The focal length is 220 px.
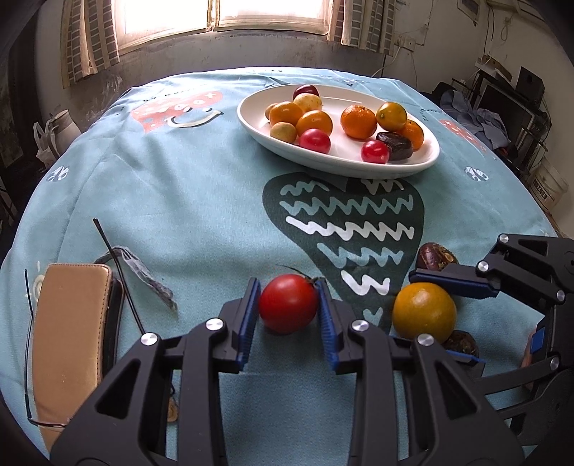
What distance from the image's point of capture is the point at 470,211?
0.608 ft

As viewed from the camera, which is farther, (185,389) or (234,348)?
(234,348)

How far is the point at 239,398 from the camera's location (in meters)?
0.09

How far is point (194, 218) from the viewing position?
15.1cm

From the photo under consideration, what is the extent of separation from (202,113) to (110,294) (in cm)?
25.0

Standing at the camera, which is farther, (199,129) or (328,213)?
(199,129)

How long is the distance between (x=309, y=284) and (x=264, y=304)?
25mm

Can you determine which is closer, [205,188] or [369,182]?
[205,188]

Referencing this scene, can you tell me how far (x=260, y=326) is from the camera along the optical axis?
11.1cm

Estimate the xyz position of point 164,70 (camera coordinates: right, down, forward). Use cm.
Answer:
(-58.7, -75.4, 72.8)

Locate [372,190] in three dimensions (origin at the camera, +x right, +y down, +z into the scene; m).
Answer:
(0.078, -0.034, 0.191)

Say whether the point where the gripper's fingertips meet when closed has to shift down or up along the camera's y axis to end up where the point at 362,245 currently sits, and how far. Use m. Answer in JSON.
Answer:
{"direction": "up", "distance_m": 0.022}

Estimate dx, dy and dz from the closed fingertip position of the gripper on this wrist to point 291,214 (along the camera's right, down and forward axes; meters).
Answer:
(0.003, -0.045, 0.034)

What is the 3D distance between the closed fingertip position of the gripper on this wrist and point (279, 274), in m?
0.008

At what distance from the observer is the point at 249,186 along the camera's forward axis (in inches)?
7.05

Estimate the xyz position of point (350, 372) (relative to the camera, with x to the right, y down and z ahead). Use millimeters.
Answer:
(23, 53, 66)

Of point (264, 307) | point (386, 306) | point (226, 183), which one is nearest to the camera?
point (264, 307)

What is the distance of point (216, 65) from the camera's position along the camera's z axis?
2.624 ft

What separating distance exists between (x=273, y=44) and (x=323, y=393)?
3.878 ft

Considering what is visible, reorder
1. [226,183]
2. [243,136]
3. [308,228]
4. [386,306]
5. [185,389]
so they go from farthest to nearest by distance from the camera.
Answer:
[243,136], [226,183], [308,228], [386,306], [185,389]

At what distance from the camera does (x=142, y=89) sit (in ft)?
1.23

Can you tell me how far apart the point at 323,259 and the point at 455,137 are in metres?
0.39

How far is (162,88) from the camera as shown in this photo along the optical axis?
39.0cm

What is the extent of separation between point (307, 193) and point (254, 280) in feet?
0.31

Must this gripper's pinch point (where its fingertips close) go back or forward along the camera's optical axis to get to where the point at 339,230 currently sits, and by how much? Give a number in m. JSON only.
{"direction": "forward", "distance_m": 0.028}

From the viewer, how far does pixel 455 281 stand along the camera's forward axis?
97mm

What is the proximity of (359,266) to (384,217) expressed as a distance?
0.06 metres
